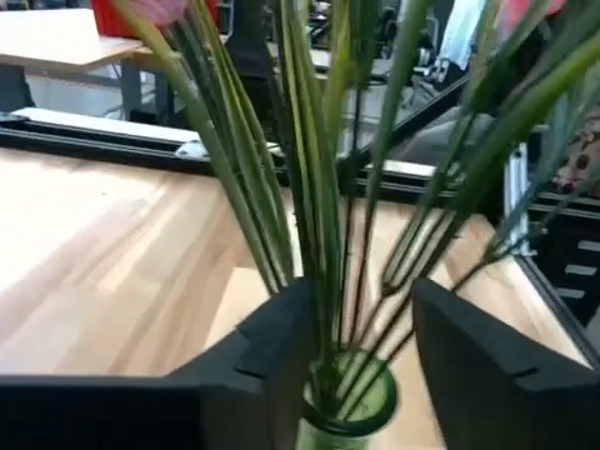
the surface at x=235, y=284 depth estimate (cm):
37.1
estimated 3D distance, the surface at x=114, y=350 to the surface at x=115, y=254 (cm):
12.5
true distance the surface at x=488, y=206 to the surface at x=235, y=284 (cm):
38.4
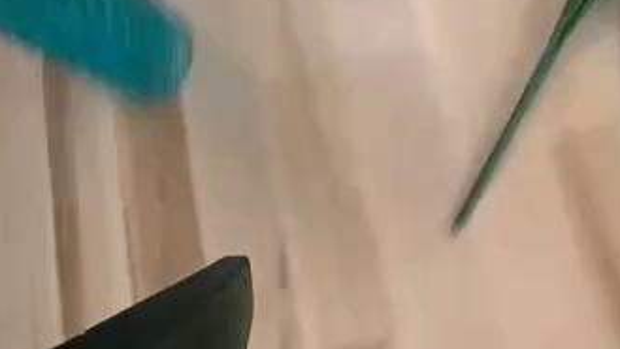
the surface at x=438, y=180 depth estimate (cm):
28.4
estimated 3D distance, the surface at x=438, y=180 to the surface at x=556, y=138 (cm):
5.8
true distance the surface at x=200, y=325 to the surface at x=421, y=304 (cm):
20.4
